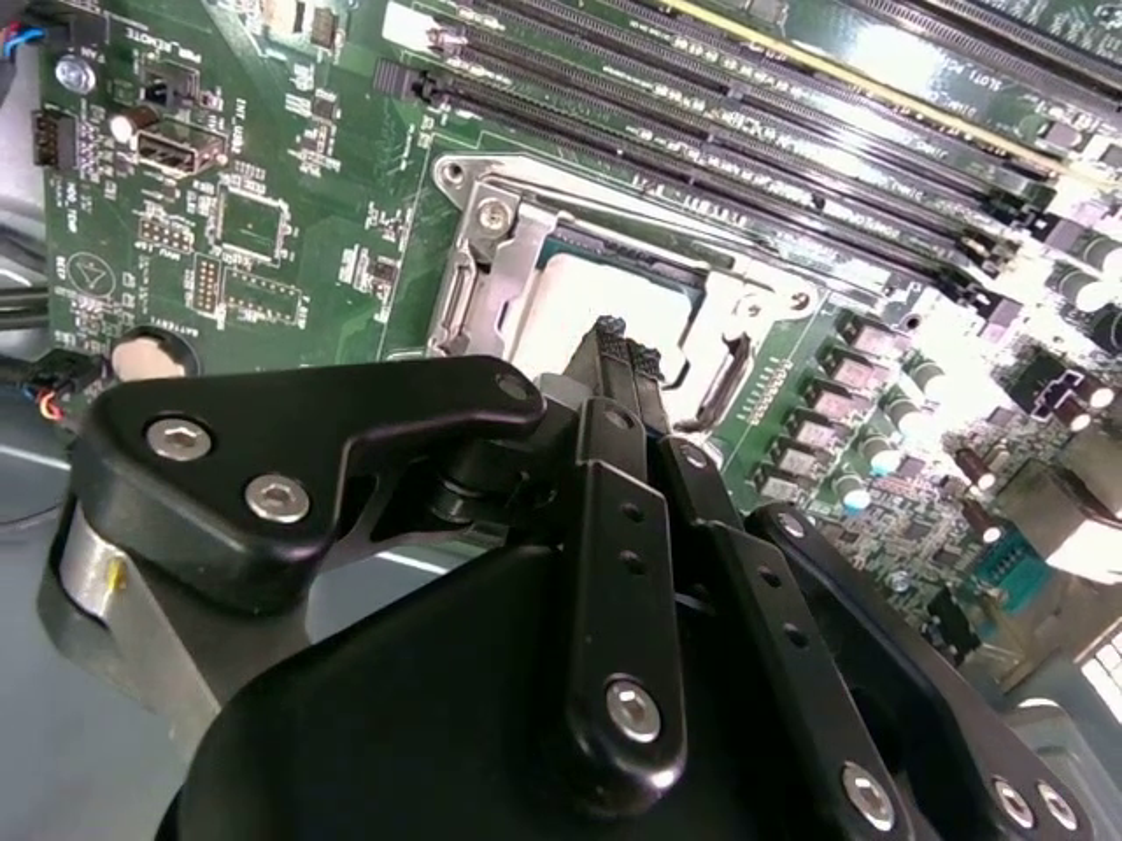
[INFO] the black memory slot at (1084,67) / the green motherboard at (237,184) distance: 0.193 m
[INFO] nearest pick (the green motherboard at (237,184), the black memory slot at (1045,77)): the black memory slot
